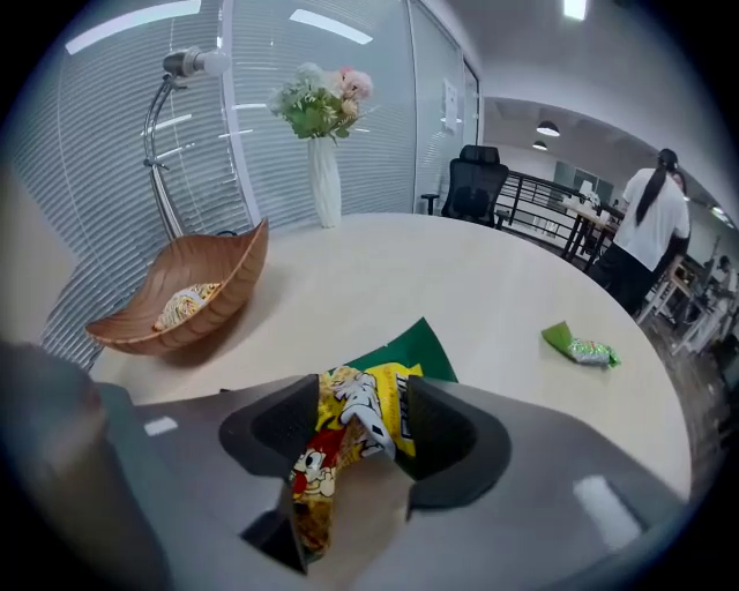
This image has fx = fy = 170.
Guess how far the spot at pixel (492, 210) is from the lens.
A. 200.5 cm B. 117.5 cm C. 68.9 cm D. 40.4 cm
B
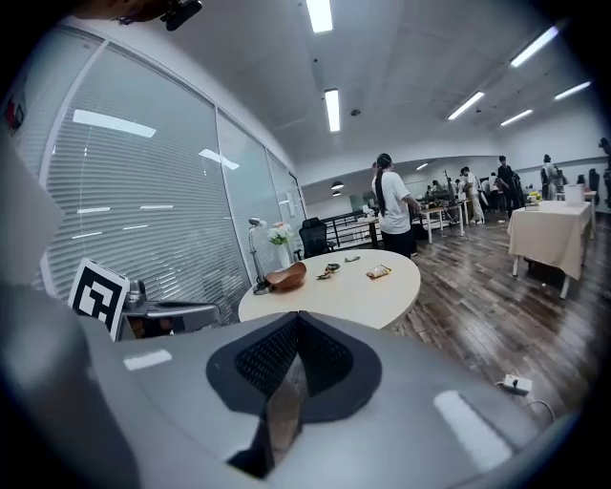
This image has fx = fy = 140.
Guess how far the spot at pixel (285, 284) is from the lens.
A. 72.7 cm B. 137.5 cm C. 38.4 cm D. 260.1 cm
A
